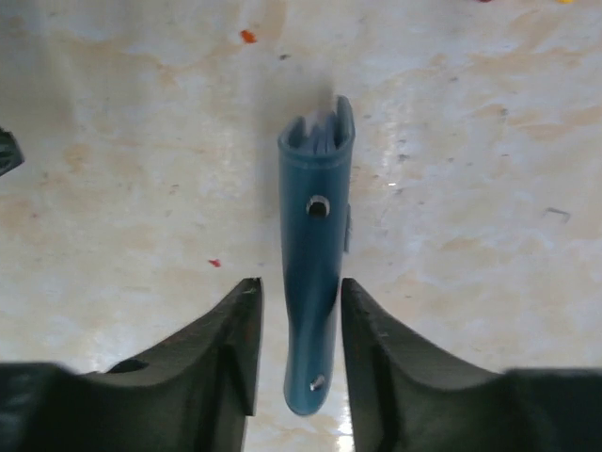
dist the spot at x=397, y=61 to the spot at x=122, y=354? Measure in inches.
Straight line: 8.7 inches.
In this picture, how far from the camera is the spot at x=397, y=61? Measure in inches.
Roughly 7.2 inches.
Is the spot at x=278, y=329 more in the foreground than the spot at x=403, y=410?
No.
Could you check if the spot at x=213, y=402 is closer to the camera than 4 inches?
Yes.
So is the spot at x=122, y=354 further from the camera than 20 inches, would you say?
No.
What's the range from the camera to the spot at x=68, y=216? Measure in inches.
I'd say 8.2 inches.
